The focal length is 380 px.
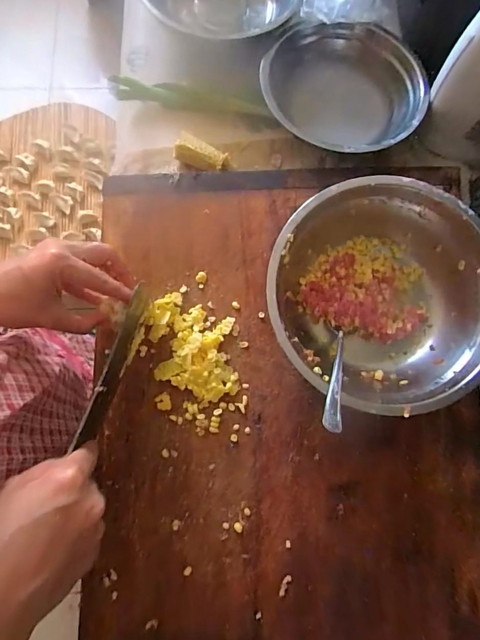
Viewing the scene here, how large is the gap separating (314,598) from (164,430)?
203mm

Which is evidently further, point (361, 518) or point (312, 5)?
point (312, 5)

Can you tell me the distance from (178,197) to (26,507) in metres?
0.322

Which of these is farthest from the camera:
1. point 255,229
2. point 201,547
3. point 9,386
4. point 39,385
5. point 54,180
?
point 54,180

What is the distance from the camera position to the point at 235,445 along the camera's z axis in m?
0.386

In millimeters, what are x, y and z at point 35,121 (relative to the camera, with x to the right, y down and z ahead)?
(-521, -508, 963)

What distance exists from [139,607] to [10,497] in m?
0.211

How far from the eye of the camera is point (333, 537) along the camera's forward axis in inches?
14.67

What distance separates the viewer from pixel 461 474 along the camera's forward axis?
378 millimetres

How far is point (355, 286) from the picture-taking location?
38.0 cm

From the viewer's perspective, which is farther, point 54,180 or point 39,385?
point 54,180

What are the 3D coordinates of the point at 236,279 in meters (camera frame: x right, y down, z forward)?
(-0.004, -0.046, 0.418)

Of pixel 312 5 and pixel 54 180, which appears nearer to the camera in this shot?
pixel 312 5

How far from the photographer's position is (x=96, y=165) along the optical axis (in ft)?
3.125

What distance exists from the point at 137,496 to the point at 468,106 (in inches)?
20.41

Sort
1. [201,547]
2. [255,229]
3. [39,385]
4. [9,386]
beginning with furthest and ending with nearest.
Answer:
[255,229] → [201,547] → [39,385] → [9,386]

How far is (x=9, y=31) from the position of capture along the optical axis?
5.394 ft

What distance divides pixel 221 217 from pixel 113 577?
37.0 centimetres

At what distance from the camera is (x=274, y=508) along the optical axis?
0.377 m

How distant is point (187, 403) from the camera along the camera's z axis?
0.389 m

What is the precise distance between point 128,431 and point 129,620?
16.5 centimetres

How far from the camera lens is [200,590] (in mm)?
364

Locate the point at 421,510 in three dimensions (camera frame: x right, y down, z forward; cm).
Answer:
(17.5, 18.2, 37.6)
